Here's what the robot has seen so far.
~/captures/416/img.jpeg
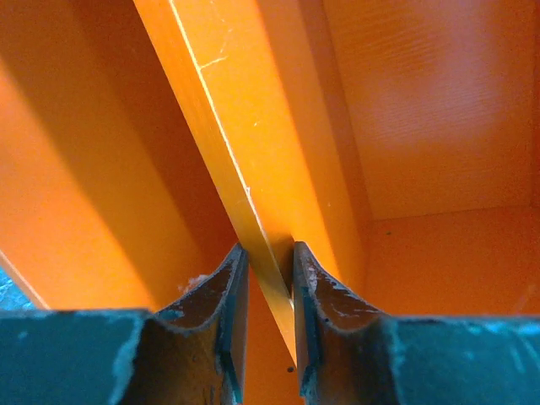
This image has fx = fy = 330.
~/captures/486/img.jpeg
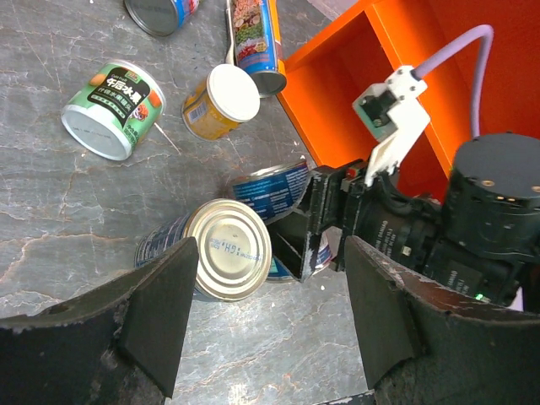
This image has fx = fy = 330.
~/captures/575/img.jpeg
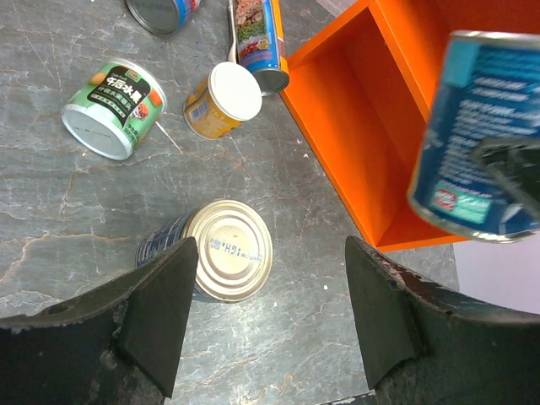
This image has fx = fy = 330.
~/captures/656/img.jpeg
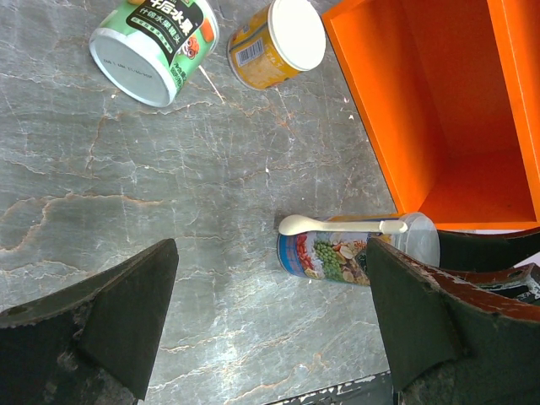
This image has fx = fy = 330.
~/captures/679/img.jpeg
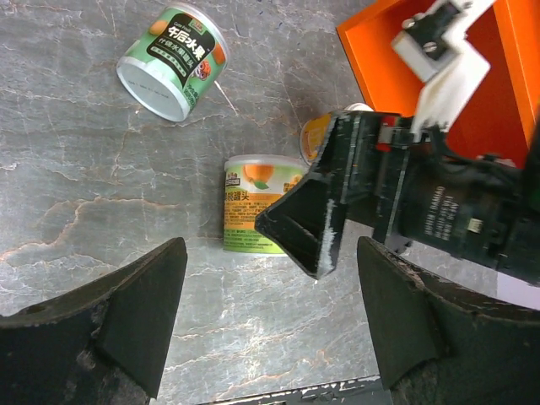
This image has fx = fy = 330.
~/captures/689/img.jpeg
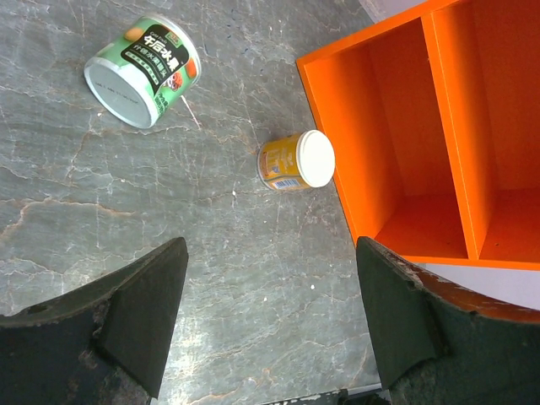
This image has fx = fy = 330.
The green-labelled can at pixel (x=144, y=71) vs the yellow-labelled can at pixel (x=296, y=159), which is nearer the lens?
green-labelled can
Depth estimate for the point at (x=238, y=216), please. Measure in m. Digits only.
0.387
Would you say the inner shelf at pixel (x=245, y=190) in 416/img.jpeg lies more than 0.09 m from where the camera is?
Yes.
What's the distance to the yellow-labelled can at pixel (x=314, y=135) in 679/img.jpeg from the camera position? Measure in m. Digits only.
0.375
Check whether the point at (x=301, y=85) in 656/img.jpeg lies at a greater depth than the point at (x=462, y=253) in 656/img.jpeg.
Yes.
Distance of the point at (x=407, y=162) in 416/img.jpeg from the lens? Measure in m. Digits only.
0.317
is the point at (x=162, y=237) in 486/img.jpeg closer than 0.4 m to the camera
Yes.
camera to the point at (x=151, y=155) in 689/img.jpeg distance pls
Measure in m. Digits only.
0.313
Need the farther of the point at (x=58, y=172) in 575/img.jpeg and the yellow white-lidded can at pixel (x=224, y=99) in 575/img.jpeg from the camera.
yellow white-lidded can at pixel (x=224, y=99) in 575/img.jpeg
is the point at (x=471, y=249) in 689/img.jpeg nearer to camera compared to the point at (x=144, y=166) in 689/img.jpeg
No.
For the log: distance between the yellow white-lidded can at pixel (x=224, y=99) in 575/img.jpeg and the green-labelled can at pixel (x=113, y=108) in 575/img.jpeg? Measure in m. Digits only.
0.112
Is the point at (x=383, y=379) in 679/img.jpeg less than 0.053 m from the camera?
No.
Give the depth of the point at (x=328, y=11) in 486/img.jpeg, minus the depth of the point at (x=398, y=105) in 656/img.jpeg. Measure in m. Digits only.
0.159
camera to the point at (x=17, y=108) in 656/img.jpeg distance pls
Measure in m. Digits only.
0.212
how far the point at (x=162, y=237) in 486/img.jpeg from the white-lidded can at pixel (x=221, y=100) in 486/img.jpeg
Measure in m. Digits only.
0.158
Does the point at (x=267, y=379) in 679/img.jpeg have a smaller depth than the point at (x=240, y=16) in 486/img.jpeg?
Yes.
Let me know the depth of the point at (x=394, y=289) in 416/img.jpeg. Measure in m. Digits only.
0.271
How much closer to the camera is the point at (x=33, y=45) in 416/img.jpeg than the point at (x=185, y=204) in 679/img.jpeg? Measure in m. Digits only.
0.097
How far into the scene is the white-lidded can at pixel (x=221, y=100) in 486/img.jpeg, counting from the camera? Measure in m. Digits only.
0.348
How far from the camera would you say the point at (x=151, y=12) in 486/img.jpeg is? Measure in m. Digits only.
0.367
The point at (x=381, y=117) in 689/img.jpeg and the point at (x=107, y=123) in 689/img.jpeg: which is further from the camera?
point at (x=381, y=117) in 689/img.jpeg
